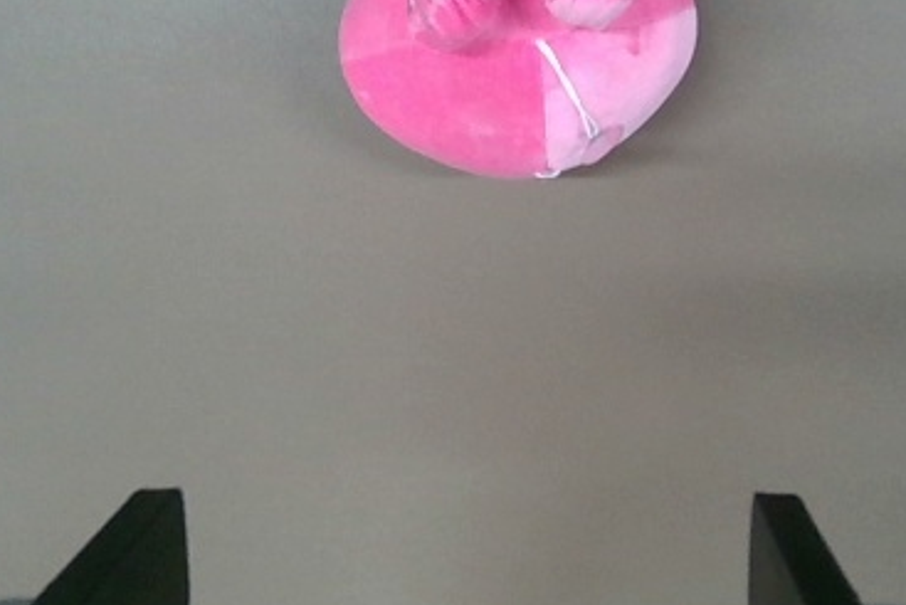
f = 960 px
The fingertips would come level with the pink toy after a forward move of 29.5 centimeters.
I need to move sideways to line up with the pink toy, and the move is 0.4 centimeters right.
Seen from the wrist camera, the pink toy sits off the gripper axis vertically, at 10.8 centimeters up.
